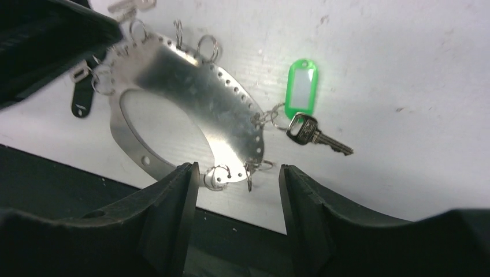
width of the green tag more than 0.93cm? yep
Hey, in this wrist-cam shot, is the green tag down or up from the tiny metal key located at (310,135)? up
